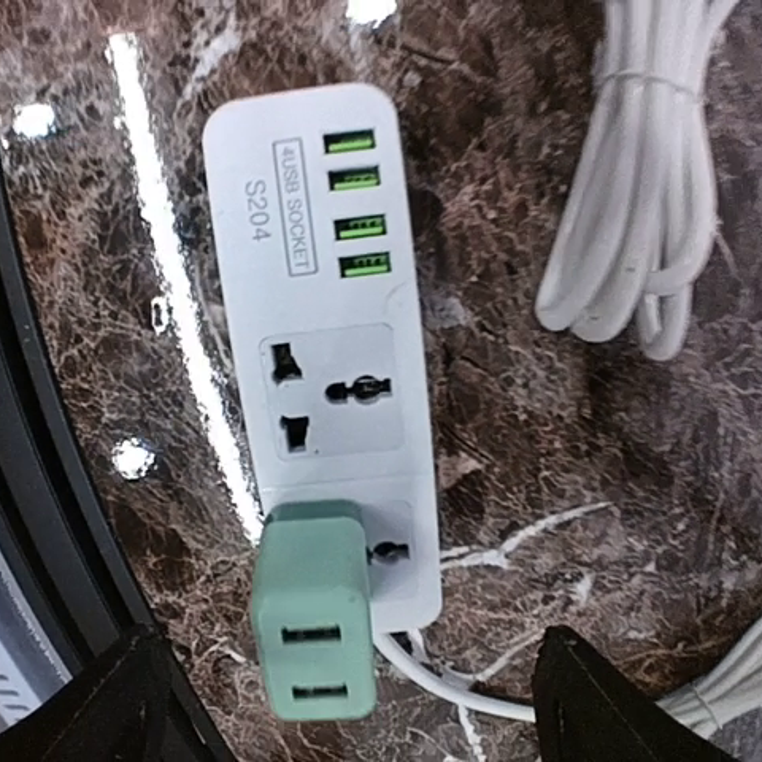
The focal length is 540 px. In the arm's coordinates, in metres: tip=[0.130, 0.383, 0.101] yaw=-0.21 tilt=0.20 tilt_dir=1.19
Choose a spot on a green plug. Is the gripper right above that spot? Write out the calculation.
Green plug: pixel (315, 627)
Going straight down, the gripper lands at: (351, 619)
Error right in the picture ≈ -0.008 m
Error up in the picture ≈ -0.003 m
Picture right, in the arm's axes = (cos(yaw), sin(yaw)) = (cos(-0.21), sin(-0.21)) = (0.978, -0.208)
Picture up, in the arm's axes = (-sin(yaw), cos(yaw)) = (0.208, 0.978)
Move = error right × picture right + error up × picture up = -0.008 × (0.978, -0.208) + (-0.003) × (0.208, 0.978) = (-0.008, -0.001) m
New position = tip + move = (0.130, 0.383) + (-0.008, -0.001) = (0.122, 0.382) m
Distance to move = √((-0.008)² + (-0.001)²) = 0.008 m
Lined up (within 0.02 m)? 0.008 < 0.02, so yes
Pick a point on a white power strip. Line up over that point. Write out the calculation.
White power strip: pixel (399, 446)
Going straight down, the gripper lands at: (351, 619)
Error right in the picture ≈ 0.015 m
Error up in the picture ≈ 0.022 m
Picture right, in the arm's axes = (cos(yaw), sin(yaw)) = (cos(-0.21), sin(-0.21)) = (0.978, -0.208)
Picture up, in the arm's axes = (-sin(yaw), cos(yaw)) = (0.208, 0.978)
Move = error right × picture right + error up × picture up = 0.015 × (0.978, -0.208) + 0.022 × (0.208, 0.978) = (0.019, 0.018) m
New position = tip + move = (0.130, 0.383) + (0.019, 0.018) = (0.149, 0.401) m
Distance to move = √(0.019² + 0.018²) = 0.026 m
Lined up before moving (within 0.02 m)? 0.026 ≥ 0.02, so no
